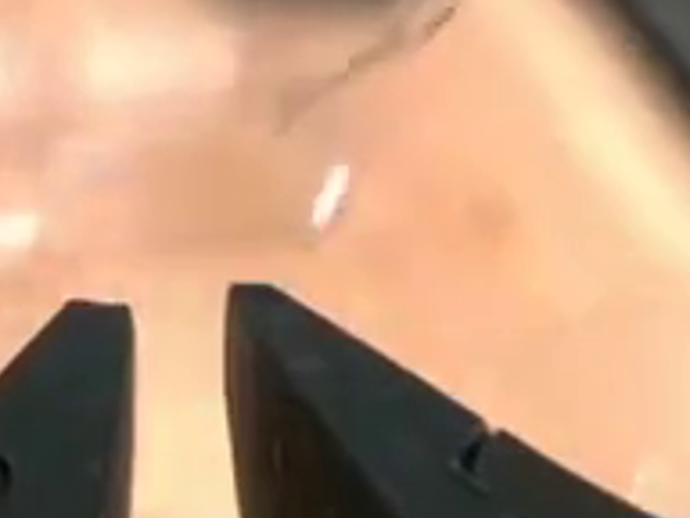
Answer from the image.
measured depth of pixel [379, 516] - 0.073 metres
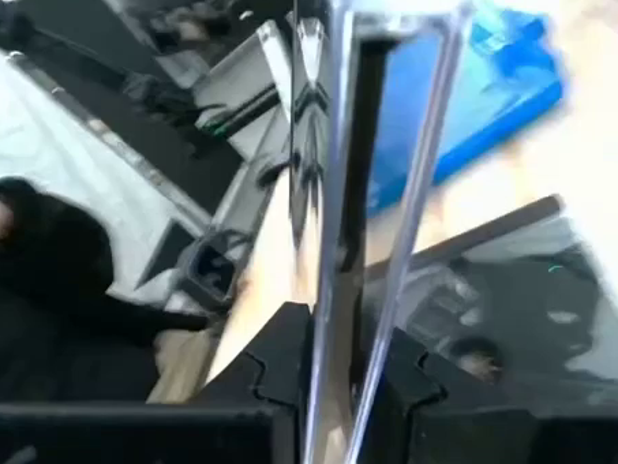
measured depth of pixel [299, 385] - 0.064 metres
